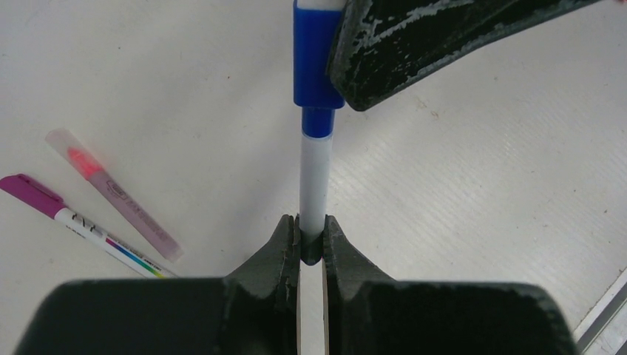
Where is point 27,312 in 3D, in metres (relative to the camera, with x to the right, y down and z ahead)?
(-0.199, 0.091, 0.218)

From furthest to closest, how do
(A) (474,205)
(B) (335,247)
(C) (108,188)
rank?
(A) (474,205) → (C) (108,188) → (B) (335,247)

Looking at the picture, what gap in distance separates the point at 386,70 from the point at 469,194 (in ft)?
0.661

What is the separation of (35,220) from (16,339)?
82 millimetres

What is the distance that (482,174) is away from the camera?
0.782 feet

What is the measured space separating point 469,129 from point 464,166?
28 millimetres

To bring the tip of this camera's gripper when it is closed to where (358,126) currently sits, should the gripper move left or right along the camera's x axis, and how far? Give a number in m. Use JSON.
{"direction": "right", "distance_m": 0.031}

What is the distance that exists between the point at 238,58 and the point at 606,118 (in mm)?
283

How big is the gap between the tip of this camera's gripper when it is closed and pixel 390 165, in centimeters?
10.5

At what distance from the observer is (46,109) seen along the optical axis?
22.0cm

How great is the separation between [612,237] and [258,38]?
307mm

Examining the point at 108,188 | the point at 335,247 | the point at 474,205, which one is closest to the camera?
the point at 335,247

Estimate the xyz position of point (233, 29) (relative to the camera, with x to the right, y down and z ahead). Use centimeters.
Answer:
(-6.0, -10.7, 22.9)

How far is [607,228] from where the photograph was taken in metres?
0.244

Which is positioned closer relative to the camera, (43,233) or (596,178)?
(43,233)

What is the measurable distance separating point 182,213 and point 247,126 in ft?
0.251

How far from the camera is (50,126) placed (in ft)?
0.722

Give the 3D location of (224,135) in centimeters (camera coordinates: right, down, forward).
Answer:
(-6.6, -3.1, 22.7)

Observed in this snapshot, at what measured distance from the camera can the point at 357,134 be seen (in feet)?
0.765

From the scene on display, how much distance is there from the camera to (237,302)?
0.034m

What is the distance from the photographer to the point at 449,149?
23.7cm

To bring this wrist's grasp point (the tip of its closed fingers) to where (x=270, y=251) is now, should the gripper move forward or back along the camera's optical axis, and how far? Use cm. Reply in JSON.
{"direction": "back", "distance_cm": 5.3}

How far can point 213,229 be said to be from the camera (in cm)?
22.6

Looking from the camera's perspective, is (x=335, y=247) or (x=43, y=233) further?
(x=43, y=233)

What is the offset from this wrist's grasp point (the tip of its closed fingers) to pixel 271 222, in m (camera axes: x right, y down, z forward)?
(-0.031, 0.012, 0.079)

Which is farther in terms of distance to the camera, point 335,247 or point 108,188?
point 108,188

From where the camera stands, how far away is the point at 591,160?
0.799 feet
